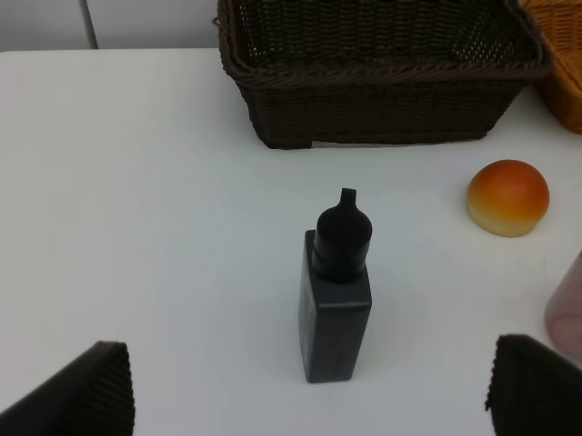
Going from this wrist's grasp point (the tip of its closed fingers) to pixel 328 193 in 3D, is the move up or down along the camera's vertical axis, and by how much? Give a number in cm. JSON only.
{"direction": "up", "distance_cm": 5.5}

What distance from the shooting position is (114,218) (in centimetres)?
47.0

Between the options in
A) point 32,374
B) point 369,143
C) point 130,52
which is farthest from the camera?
point 130,52

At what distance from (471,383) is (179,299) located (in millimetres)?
222

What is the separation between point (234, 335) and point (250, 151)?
198 millimetres

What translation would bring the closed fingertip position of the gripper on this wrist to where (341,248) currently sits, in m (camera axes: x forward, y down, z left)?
(0.154, -0.017, -0.020)

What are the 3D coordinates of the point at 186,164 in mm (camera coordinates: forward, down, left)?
(516, -53, 102)

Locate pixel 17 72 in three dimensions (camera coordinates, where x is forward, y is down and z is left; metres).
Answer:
(0.589, -0.158, 0.294)

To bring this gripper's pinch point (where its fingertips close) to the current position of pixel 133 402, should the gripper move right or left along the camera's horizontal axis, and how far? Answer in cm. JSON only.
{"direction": "left", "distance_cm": 4.0}

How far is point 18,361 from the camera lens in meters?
0.384

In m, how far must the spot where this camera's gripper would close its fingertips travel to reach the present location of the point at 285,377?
0.276

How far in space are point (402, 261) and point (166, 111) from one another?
283mm

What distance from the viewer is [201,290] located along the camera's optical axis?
42.9 centimetres

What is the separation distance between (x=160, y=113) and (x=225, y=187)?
12.2 cm

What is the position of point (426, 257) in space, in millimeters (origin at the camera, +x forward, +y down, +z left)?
(461, 30, -109)

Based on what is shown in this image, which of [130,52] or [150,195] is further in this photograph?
[130,52]

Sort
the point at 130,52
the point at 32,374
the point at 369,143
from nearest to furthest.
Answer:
the point at 32,374 < the point at 369,143 < the point at 130,52

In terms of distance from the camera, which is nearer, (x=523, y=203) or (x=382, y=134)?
(x=523, y=203)

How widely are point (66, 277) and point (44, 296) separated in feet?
0.070

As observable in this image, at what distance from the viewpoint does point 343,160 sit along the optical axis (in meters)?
0.530

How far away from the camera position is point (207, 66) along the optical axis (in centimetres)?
61.4

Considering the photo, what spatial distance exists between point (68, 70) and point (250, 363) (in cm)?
39.4

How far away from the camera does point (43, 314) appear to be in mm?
408

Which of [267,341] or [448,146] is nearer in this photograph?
[267,341]

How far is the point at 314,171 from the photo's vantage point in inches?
20.44

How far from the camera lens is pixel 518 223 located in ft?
1.514

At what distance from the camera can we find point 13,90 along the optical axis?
22.43 inches
